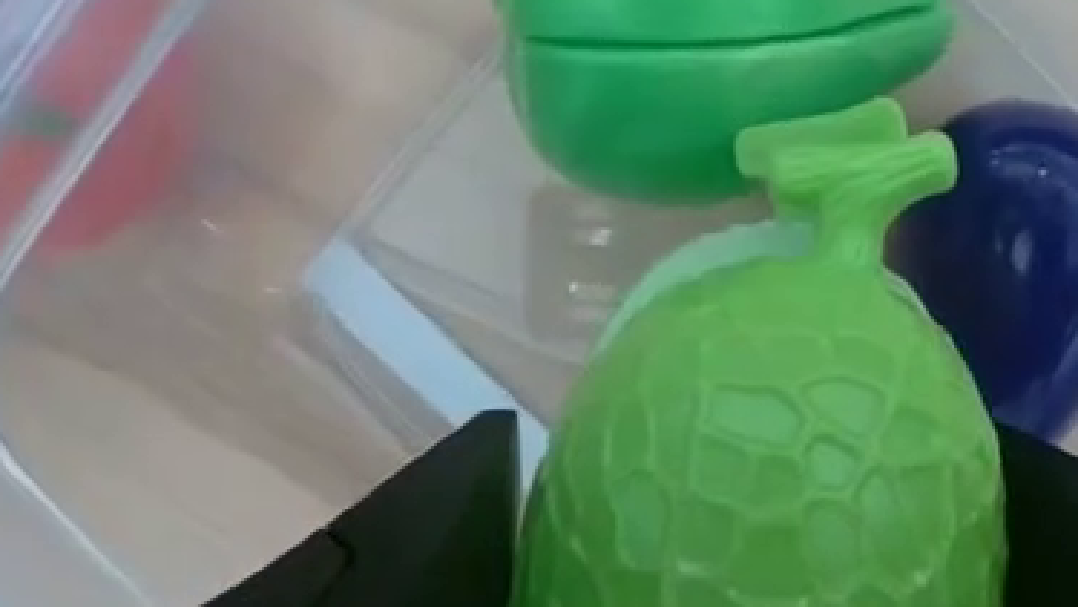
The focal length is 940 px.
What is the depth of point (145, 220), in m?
0.179
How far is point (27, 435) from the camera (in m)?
0.194
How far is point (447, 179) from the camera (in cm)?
16.9
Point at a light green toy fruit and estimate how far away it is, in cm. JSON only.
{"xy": [757, 591], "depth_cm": 7.8}
